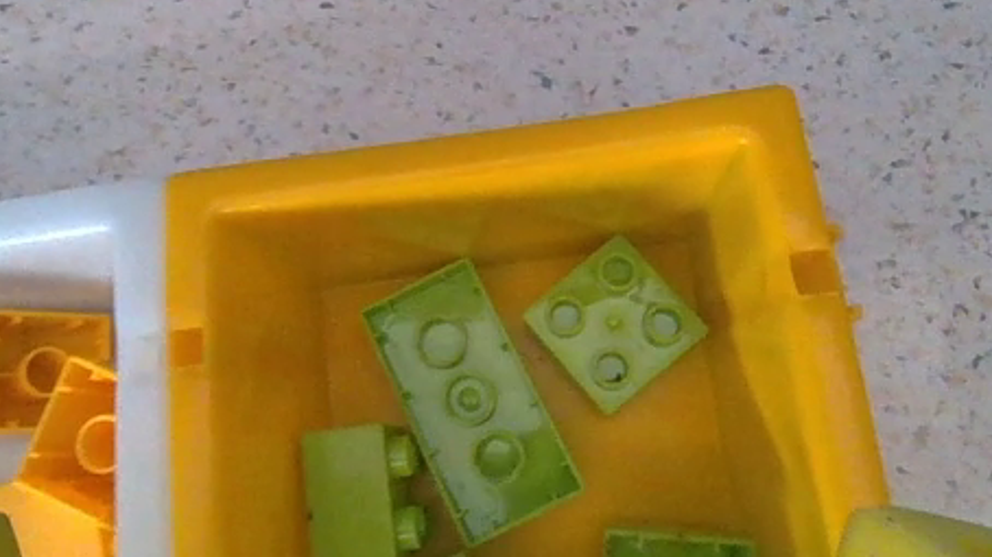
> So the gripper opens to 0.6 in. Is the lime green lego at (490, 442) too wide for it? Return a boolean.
True
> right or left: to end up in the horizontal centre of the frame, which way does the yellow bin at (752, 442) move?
Left.
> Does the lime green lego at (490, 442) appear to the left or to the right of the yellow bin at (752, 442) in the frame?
Left.
